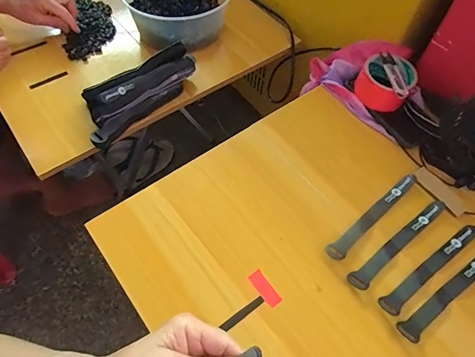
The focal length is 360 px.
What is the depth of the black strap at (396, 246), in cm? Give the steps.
Opposite edges: (437, 200), (352, 286)
Actual size ≈ 16.5 cm
Size in the image = √((437 - 352)² + (286 - 200)²) = 121 px
Depth = focal length · actual size / size in the image = 360 · 16.5 / 121 = 49.1 cm
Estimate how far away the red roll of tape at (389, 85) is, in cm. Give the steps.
Opposite edges: (404, 57), (368, 108)
Actual size ≈ 10.4 cm
Size in the image = √((404 - 368)² + (108 - 57)²) = 62 px
Depth = focal length · actual size / size in the image = 360 · 10.4 / 62 = 60.4 cm
